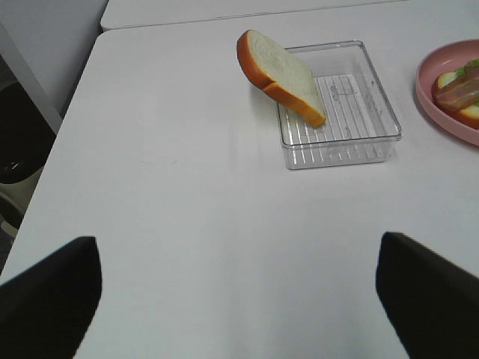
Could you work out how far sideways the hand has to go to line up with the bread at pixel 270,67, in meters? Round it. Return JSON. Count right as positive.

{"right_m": 0.04}

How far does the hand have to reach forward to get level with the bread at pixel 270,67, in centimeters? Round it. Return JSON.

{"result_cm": 35}

